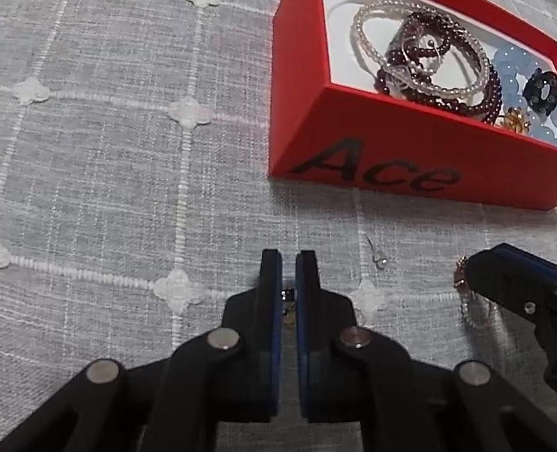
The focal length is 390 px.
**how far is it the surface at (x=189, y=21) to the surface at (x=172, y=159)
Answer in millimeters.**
74mm.

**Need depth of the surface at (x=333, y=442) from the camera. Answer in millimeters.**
125mm.

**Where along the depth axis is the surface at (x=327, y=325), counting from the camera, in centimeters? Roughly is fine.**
9cm.

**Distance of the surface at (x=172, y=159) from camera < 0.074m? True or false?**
False.

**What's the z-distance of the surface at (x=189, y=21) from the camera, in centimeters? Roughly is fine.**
16cm.

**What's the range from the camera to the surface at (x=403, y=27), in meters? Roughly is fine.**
0.15m.

